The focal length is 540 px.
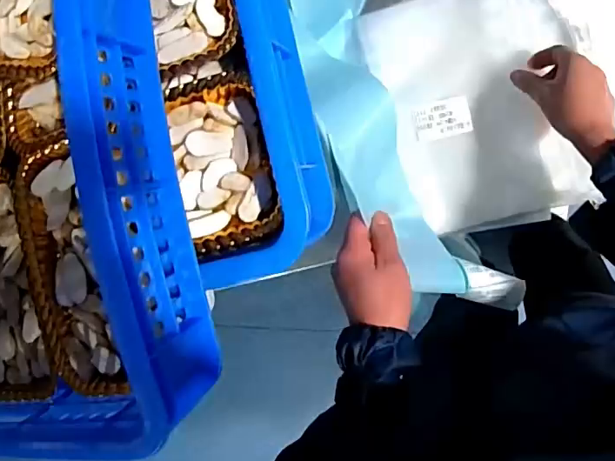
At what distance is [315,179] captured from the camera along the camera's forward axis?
0.42 metres

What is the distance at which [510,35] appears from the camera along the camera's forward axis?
51.7cm

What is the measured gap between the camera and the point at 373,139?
1.503 ft

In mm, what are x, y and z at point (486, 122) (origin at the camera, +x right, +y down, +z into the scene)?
(189, -117, 541)

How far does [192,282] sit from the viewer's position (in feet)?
1.18

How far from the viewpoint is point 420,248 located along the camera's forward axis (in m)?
0.47

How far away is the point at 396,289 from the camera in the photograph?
0.43 m

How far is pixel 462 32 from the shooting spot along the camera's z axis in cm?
53.1

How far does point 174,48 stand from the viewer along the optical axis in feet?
1.22

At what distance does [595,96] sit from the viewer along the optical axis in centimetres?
40.7
